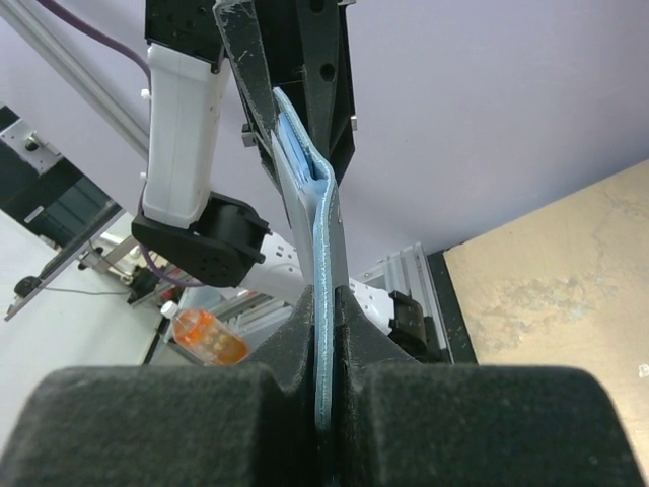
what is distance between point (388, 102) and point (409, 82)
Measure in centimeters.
4.3 cm.

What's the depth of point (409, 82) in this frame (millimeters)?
619 mm.

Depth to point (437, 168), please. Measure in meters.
0.712 m.

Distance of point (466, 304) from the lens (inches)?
26.0 in.

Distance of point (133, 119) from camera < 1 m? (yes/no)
Yes.

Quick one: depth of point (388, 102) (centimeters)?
64.1 cm.

